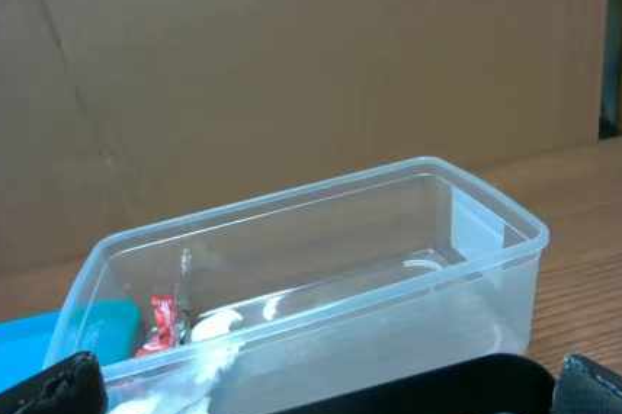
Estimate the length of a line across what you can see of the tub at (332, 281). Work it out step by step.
True span ≈ 30.9 cm
Edges: (45, 359), (548, 236)
Span in pixels = √((548 - 45)² + (359 - 236)²) = 518 px
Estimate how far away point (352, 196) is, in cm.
44.0
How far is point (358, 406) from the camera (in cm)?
27.6
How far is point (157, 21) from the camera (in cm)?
51.8
